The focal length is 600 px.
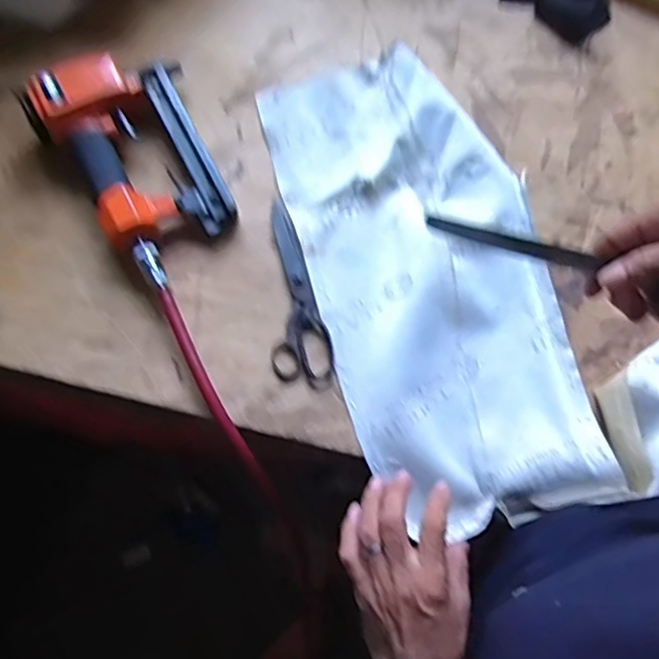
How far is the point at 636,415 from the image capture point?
1.757ft

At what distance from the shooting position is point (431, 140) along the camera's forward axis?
62.7cm

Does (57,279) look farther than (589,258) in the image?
Yes

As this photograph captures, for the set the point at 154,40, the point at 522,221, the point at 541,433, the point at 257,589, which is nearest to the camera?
the point at 541,433

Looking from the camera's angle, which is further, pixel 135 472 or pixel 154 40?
pixel 135 472

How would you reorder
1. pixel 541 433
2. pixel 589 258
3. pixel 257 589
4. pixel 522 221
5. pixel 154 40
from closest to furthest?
1. pixel 589 258
2. pixel 541 433
3. pixel 522 221
4. pixel 154 40
5. pixel 257 589

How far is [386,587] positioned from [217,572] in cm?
97.8

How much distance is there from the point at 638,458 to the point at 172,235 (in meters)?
0.491

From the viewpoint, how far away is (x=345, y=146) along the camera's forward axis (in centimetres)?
65.1

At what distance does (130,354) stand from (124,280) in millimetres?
79

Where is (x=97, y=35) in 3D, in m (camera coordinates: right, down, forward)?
(-0.264, -0.336, 0.684)

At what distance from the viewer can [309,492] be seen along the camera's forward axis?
1384 mm

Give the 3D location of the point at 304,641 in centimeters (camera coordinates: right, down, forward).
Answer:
(-5.1, 62.3, 119.8)

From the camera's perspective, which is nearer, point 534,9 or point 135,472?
point 534,9

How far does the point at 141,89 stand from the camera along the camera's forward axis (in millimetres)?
634

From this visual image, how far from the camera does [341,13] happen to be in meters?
0.701

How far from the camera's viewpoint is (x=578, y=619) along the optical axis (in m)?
0.329

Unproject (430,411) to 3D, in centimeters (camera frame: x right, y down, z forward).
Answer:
(9.5, 7.7, 56.5)

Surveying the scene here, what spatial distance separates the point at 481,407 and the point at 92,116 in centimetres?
48.7

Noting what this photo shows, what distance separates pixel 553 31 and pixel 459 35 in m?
0.107

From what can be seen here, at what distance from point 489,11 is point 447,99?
15.1cm

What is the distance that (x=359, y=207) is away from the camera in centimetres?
62.9

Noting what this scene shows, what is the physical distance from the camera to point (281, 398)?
0.574 meters
